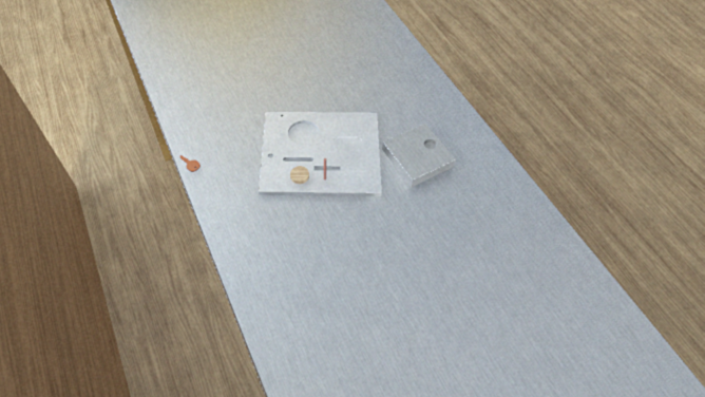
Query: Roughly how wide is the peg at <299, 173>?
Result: ~3.1 cm.
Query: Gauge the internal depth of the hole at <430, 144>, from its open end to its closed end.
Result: ~0.9 cm.
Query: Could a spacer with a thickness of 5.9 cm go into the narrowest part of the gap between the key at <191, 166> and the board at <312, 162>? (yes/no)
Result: Yes.
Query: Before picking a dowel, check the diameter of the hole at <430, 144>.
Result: ~2.2 cm.
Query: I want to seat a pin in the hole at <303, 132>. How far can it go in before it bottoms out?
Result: ~0.7 cm.
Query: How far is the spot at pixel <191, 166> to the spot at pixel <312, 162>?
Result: ~20.2 cm.
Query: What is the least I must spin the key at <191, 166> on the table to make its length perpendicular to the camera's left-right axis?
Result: ~54 degrees.
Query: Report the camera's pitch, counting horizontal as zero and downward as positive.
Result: ~57 degrees.
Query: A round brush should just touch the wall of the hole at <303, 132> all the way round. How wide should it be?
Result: ~5.4 cm.
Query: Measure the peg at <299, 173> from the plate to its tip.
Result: ~0.8 cm.
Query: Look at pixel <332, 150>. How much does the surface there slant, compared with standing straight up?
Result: ~90 degrees.
